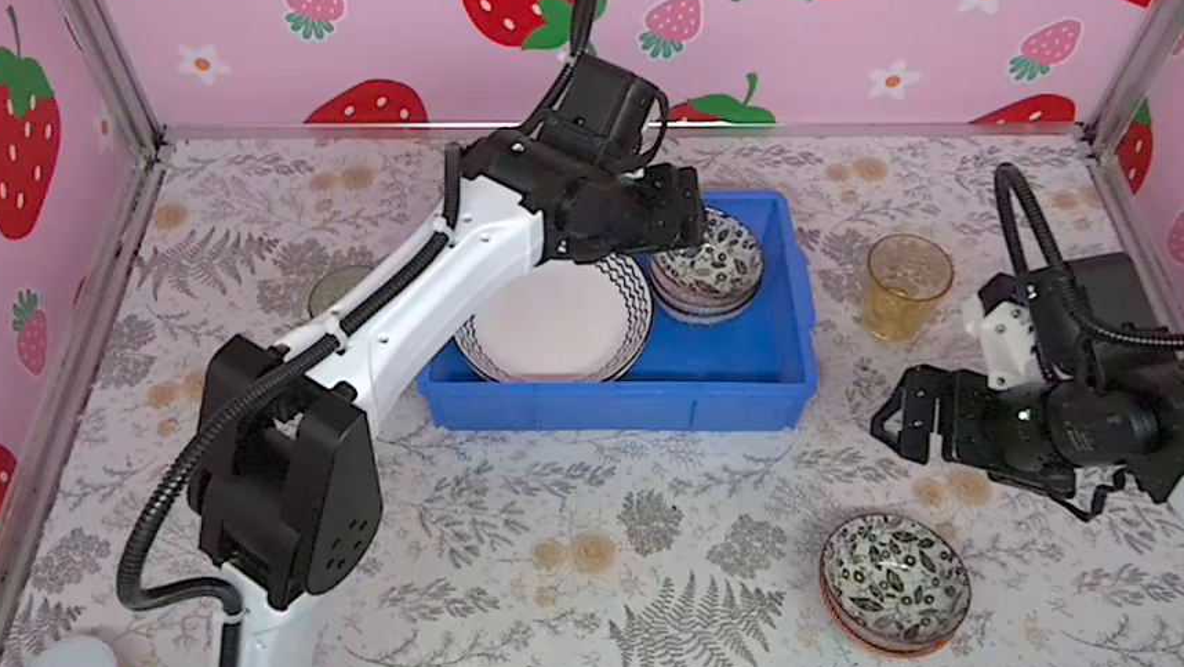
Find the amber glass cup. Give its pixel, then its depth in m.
(894, 293), 0.991 m
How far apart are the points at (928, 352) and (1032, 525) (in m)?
0.196
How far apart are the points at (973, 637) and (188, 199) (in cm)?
93.5
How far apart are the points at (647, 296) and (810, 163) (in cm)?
32.4
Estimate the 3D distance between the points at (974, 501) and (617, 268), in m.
0.408
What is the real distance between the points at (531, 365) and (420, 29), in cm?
43.2
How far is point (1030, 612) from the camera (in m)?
0.873
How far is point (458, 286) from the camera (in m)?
0.590
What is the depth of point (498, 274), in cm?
62.2
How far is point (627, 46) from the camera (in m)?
1.195
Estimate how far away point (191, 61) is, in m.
1.196
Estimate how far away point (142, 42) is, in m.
1.170
